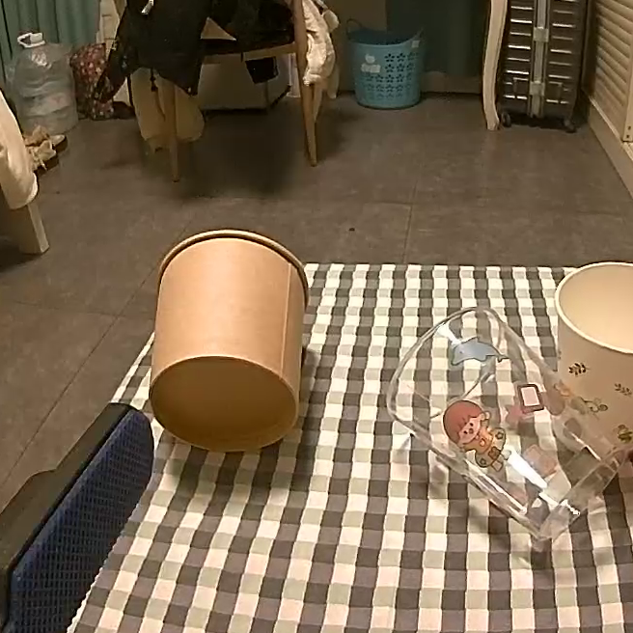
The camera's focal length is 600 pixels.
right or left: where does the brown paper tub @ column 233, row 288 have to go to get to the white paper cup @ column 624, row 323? right
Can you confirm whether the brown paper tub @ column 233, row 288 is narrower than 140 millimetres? yes
